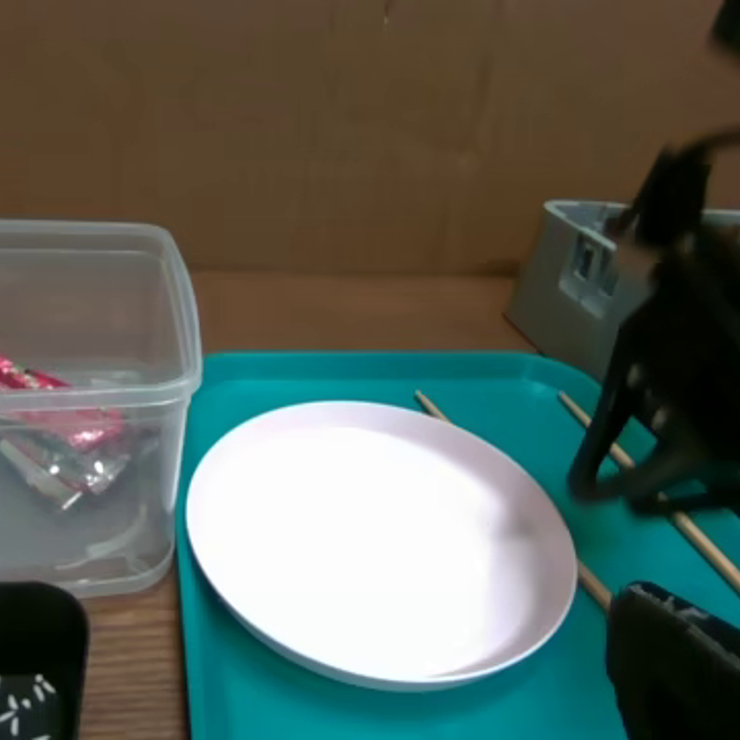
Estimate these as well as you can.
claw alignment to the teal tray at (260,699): Left: 1.2 cm, down: 15.4 cm
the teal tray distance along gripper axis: 10.3 cm
